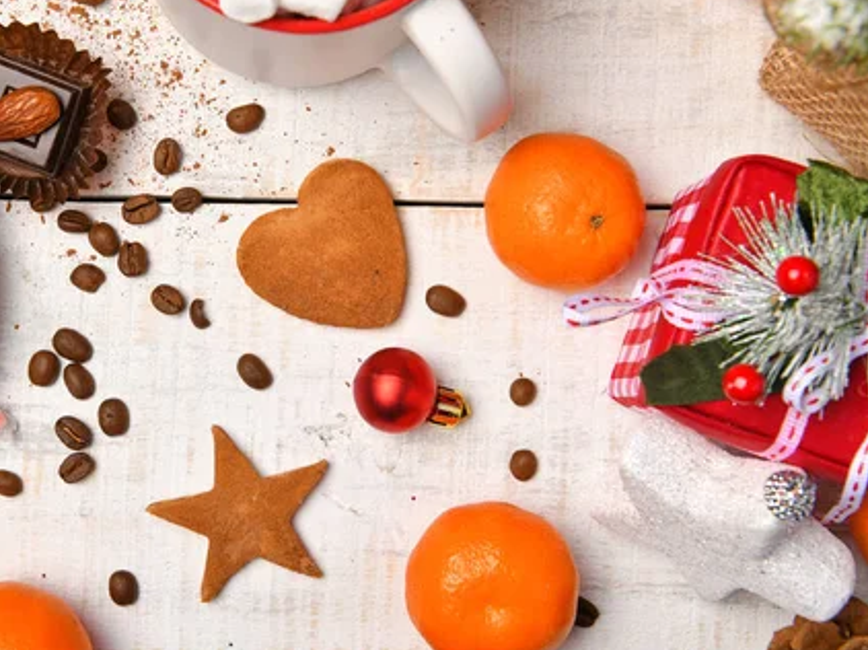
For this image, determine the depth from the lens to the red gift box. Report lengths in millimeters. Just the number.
667
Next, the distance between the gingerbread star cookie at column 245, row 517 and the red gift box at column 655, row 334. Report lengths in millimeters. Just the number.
159
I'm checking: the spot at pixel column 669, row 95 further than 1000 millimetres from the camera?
Nope
